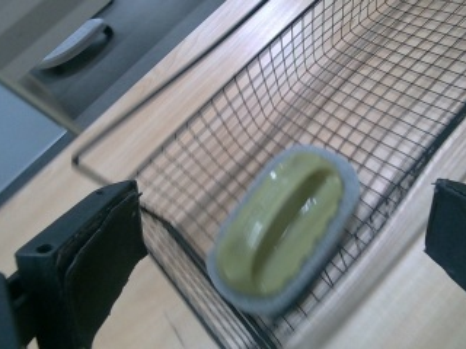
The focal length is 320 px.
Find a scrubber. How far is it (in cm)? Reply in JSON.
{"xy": [281, 229], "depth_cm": 21.7}
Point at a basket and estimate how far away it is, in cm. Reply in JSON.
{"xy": [367, 80], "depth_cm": 29.6}
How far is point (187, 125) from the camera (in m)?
0.343
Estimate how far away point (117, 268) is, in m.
0.077
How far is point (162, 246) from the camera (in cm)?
28.7
